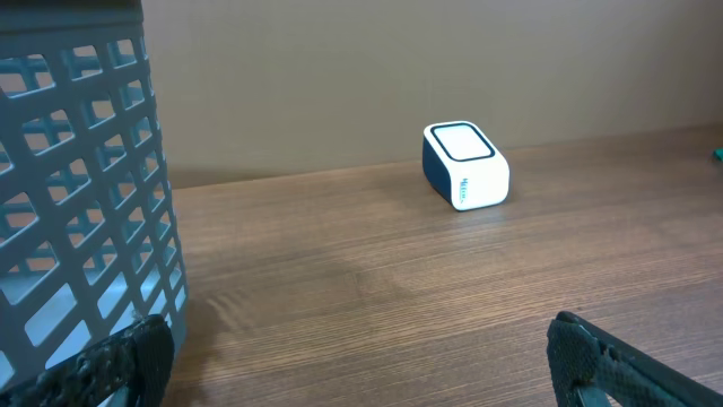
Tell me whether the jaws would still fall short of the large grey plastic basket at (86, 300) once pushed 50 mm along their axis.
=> Yes
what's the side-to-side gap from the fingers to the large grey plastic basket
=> 132 mm left
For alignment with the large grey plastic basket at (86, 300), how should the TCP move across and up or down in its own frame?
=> 132 mm left, 46 mm down
